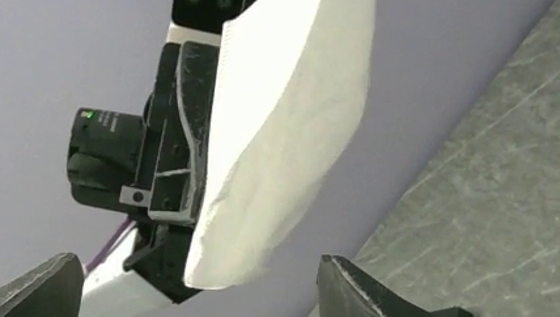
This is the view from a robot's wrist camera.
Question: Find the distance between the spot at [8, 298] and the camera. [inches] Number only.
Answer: 4.0

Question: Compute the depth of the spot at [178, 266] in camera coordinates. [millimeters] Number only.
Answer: 423

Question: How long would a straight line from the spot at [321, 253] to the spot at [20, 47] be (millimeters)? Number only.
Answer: 546

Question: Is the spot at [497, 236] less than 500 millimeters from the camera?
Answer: No

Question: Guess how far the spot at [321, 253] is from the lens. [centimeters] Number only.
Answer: 92.9

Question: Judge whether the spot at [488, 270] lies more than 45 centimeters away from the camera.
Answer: Yes

